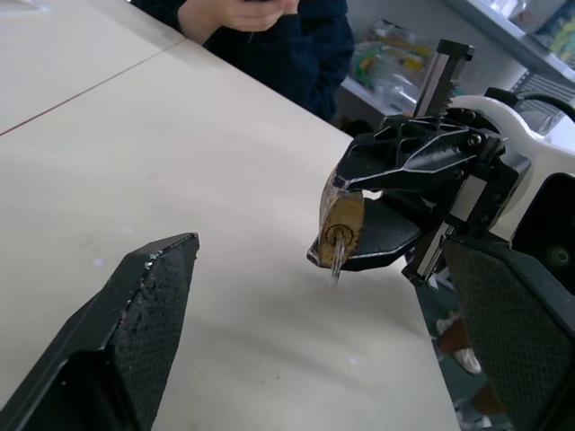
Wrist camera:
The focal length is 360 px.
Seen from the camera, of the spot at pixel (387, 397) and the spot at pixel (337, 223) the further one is the spot at pixel (387, 397).
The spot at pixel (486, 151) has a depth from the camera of 12.6 centimetres.
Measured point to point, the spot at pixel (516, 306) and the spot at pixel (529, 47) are 140.9 centimetres apart.
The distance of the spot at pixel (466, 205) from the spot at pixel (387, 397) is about 16.5 centimetres.
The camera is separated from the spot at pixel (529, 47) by 112.8 centimetres.
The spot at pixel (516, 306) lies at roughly 7.0 centimetres from the camera.
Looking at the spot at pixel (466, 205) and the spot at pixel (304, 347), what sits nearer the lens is the spot at pixel (466, 205).
